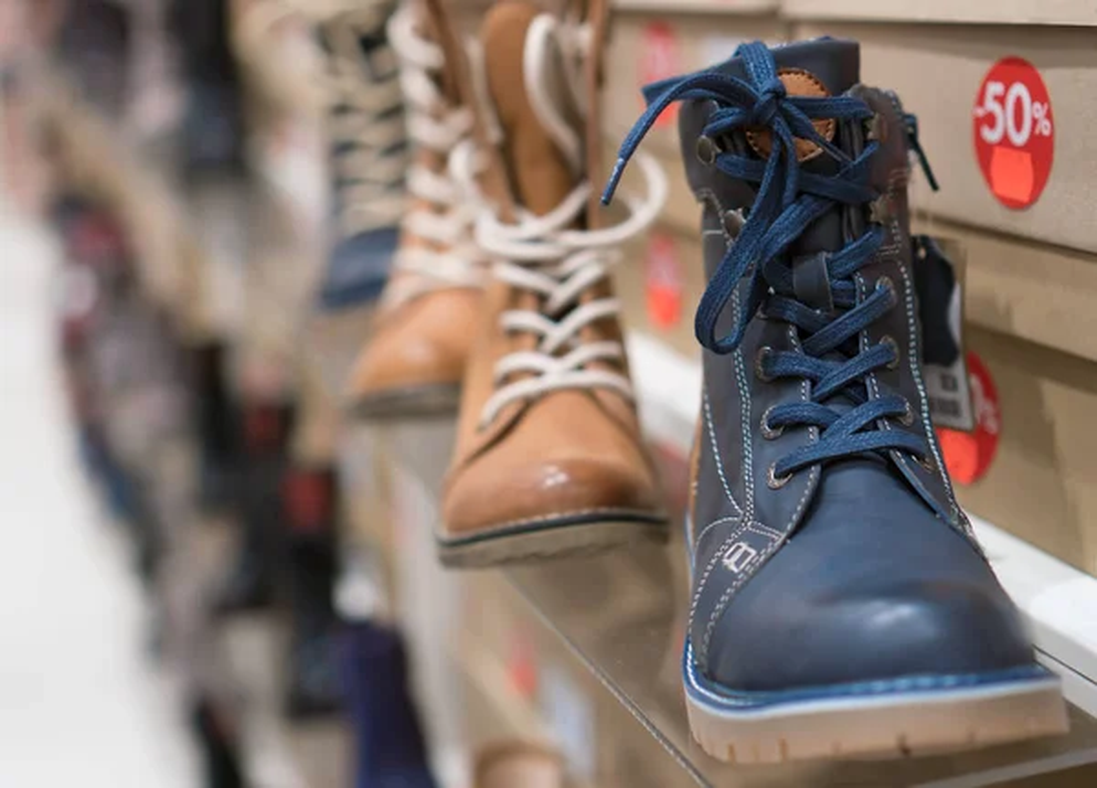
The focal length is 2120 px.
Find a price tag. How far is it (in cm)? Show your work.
Pixel: (942, 330)
Opposite edges: (933, 238), (953, 428)
Apparent size = √((953 - 933)² + (428 - 238)²) = 191 px
True size ≈ 6.6 cm
Distance = focal length · true size / apparent size = 2120 · 6.6 / 191 = 73.3 cm
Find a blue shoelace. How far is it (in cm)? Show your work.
Pixel: (774, 262)
Opposite edges: (741, 46), (858, 452)
Apparent size = √((858 - 741)² + (452 - 46)²) = 423 px
True size ≈ 13.2 cm
Distance = focal length · true size / apparent size = 2120 · 13.2 / 423 = 66.2 cm
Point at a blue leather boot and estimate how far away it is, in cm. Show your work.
Pixel: (827, 439)
Opposite edges: (761, 44), (876, 752)
Apparent size = √((876 - 761)² + (752 - 44)²) = 717 px
True size ≈ 22.2 cm
Distance = focal length · true size / apparent size = 2120 · 22.2 / 717 = 65.6 cm
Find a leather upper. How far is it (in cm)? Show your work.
Pixel: (840, 518)
Opposite edges: (785, 52), (851, 677)
Apparent size = √((851 - 785)² + (677 - 52)²) = 628 px
True size ≈ 19.0 cm
Distance = focal length · true size / apparent size = 2120 · 19.0 / 628 = 64.1 cm
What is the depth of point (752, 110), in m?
0.660
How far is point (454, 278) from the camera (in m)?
0.993
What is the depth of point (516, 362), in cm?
83.8
